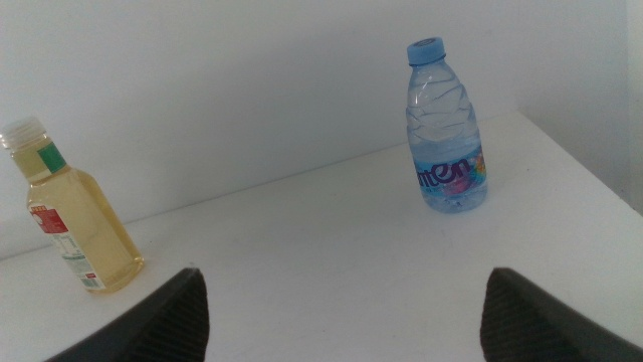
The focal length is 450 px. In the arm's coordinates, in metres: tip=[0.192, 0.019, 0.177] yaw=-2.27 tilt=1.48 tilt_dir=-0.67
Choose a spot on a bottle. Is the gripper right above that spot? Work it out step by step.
Bottle: at (67, 205)
Spot straight below the gripper: below the picture
Gap right in the picture ≈ -0.302 m
Gap up in the picture ≈ 0.320 m
Picture right, in the arm's axes = (cos(yaw), sin(yaw)) = (cos(-2.27), sin(-2.27)) = (-0.644, -0.765)
Picture up, in the arm's axes = (-sin(yaw), cos(yaw)) = (0.765, -0.644)
Move = gap right · picture right + gap up · picture up = -0.302 · (-0.644, -0.765) + 0.320 · (0.765, -0.644) = (0.439, 0.025) m
Goal = tip + move = (0.192, 0.019) + (0.439, 0.025) = (0.631, 0.044) m
Distance to move = √(0.439² + 0.025²) = 0.440 m
Lined up (within 0.02 m)? 0.440 ≥ 0.02, so no
